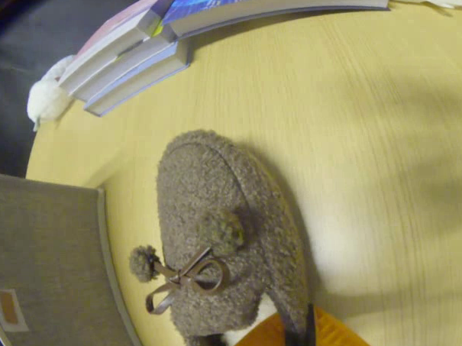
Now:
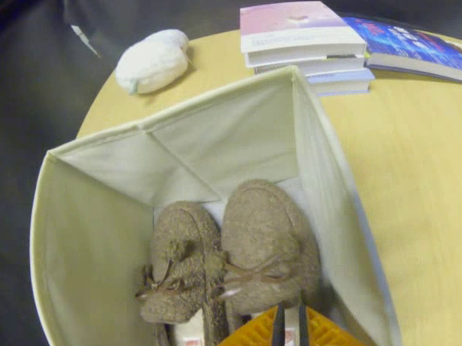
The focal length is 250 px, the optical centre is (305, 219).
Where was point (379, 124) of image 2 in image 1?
[174, 108]
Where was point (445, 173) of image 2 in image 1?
hidden
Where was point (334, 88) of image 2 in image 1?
[142, 79]
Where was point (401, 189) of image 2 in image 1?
hidden
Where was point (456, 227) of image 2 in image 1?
hidden
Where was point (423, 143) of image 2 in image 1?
[219, 120]
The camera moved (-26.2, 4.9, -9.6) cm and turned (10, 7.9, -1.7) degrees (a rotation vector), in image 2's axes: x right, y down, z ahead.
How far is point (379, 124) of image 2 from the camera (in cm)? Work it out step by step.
Match in image 1: (174, 108)
Lens distortion: too large to triangulate
Depth by eye ≈ 30.7 cm
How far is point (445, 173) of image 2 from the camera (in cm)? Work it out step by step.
Match in image 1: hidden, so can't triangulate
Depth by eye ≈ 28.7 cm
